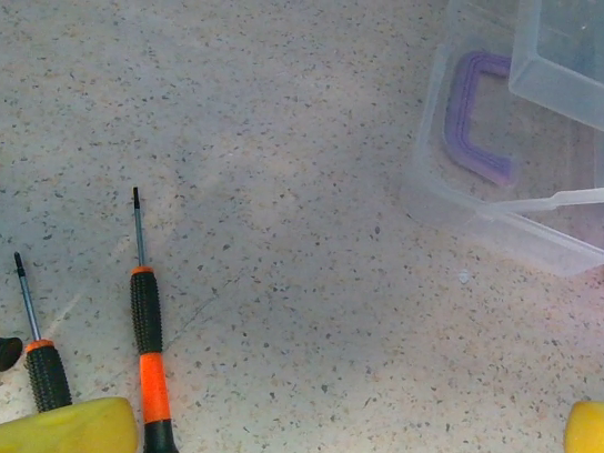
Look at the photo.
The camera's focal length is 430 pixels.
- Stretching a string straight from the camera to each, which of the purple handle at 490,165 or the screwdriver at 159,443 needs less string?
- the screwdriver
- In a Cartesian frame with y pointing up over the image, would subtracting the y of the screwdriver at 159,443 from the y of the purple handle at 490,165 give a positive or negative number?
- positive
- If the arm was aimed at the purple handle at 490,165 but stopped at the screwdriver at 159,443, on which side of its target did it miss, left or right?
- left
- If the screwdriver at 159,443 were knocked straight sideways toward the closer of the photo's left and right edges, which edge would it head for, right or left?
- left
- Could the gripper sweep through the whole left half of the photo and hit the purple handle at 490,165?
- no
- If a fog effect that thickens with distance were added to this image, which of the purple handle at 490,165 or the screwdriver at 159,443 would stay more clearly visible?
- the screwdriver
